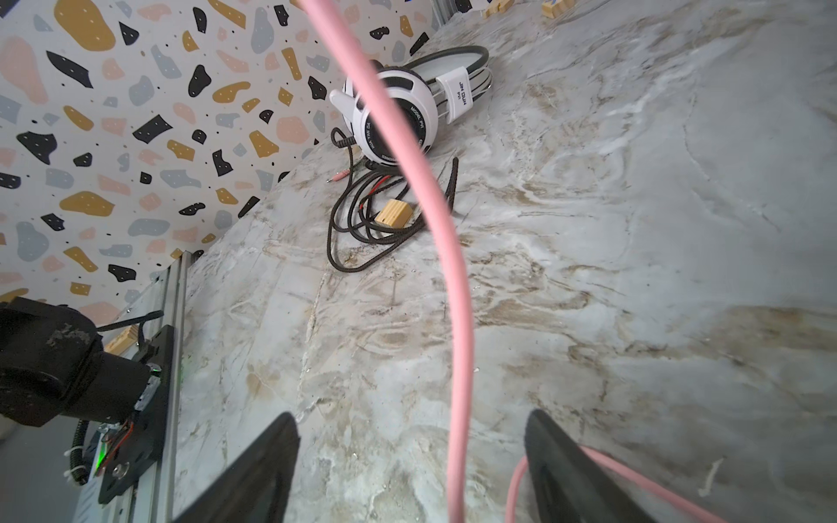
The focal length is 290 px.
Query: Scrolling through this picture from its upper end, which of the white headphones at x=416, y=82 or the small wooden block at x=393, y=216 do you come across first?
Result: The white headphones.
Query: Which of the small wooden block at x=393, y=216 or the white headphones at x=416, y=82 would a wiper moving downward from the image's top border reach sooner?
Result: The white headphones.
